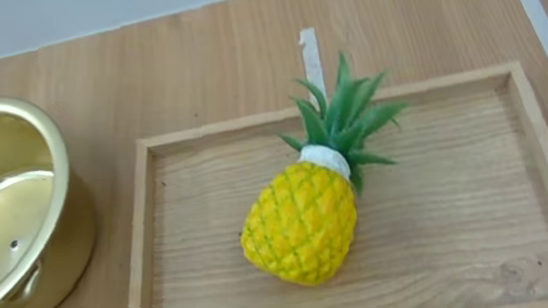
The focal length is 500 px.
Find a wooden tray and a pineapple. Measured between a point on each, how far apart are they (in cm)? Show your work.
Wooden tray: pixel (475, 243), depth ≈ 28.5 cm
Pineapple: pixel (299, 226), depth ≈ 25.0 cm
Offset across the image ≈ 10.3 cm
Depth offset = 28.5 − 25.0 = 3.5 cm
Straight-line distance = √(offset across the image² + depth offset²) = √(10.3² + 3.5²) = 10.9 cm
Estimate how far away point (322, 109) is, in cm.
30.0
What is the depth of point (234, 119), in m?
0.339
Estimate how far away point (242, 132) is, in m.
0.340
